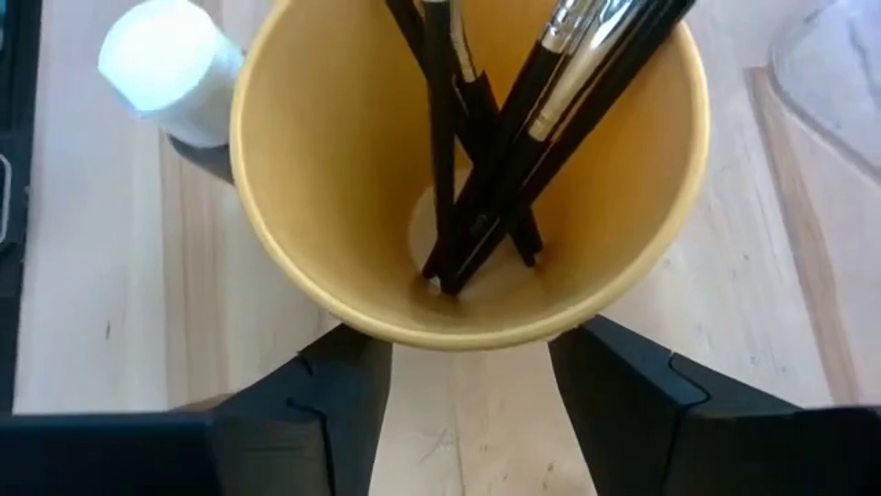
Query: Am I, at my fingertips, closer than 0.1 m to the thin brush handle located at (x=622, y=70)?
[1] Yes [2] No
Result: [1] Yes
